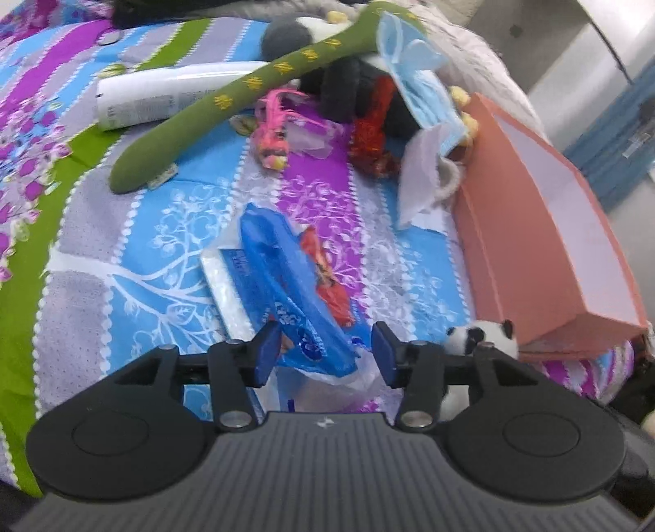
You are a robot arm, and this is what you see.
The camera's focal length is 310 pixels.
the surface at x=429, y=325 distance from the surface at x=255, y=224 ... 171 millimetres
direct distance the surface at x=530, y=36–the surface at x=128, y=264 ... 2410 millimetres
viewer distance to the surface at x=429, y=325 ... 250 millimetres
